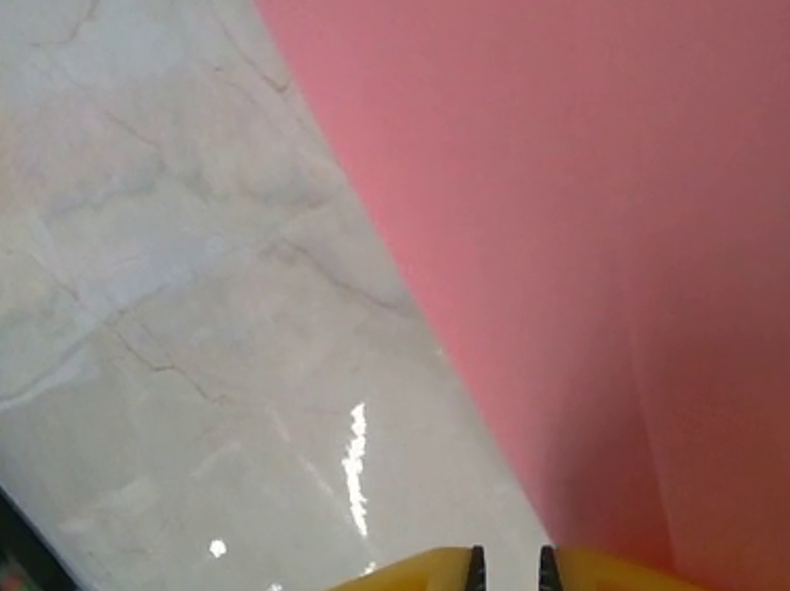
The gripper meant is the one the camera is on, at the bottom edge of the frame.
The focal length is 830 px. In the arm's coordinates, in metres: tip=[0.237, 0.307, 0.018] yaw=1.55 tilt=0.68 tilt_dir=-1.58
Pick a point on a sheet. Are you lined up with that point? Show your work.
Sheet: pixel (719, 149)
Where the gripper would land if it went straight down: (568, 533)
Error right in the picture ≈ 0.015 m
Error up in the picture ≈ 0.052 m
Picture right, in the arm's axes = (cos(yaw), sin(yaw)) = (cos(1.55), sin(1.55)) = (0.021, 1.000)
Picture up, in the arm's axes = (-sin(yaw), cos(yaw)) = (-1.000, 0.021)
Move = error right × picture right + error up × picture up = 0.015 × (0.021, 1.000) + 0.052 × (-1.000, 0.021) = (-0.052, 0.016) m
Target = tip + move = (0.237, 0.307) + (-0.052, 0.016) = (0.185, 0.323) m
Length of the move = √((-0.052)² + 0.016²) = 0.054 m
Lined up (within 0.02 m)? 0.054 ≥ 0.02, so no
